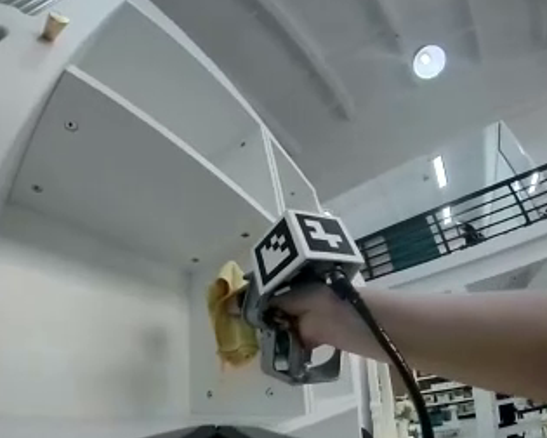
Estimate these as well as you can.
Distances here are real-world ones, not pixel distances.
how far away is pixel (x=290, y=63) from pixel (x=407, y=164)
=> About 2.69 metres.
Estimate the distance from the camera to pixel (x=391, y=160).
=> Roughly 4.60 metres.
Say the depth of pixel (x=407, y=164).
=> I'd say 4.73 metres.
